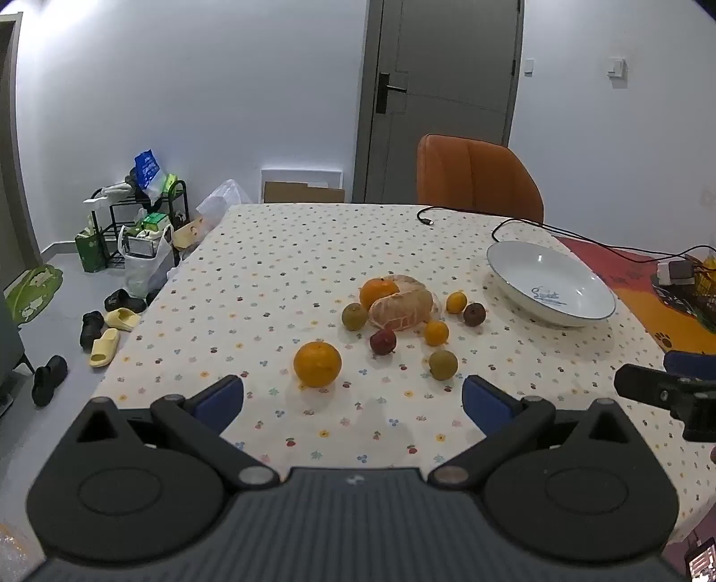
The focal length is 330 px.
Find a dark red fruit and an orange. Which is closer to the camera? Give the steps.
Dark red fruit: pixel (384, 340), depth: about 30.5 cm
Orange: pixel (317, 360), depth: about 25.9 cm
Depths: 25.9 < 30.5
Answer: orange
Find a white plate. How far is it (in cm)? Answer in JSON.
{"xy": [553, 285], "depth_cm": 44.9}
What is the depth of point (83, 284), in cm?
160.6
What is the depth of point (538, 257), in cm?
48.3
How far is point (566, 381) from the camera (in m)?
0.291
